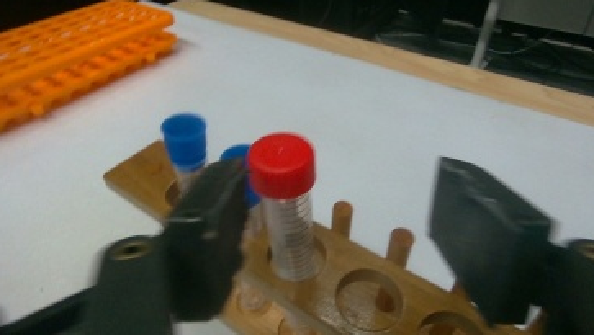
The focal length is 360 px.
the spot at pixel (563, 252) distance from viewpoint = 0.065 m
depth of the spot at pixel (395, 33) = 1.986 m
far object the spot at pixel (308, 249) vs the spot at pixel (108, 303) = the spot at pixel (308, 249)
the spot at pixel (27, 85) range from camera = 0.357 m
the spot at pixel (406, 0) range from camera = 1.961 m
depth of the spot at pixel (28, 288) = 0.225 m
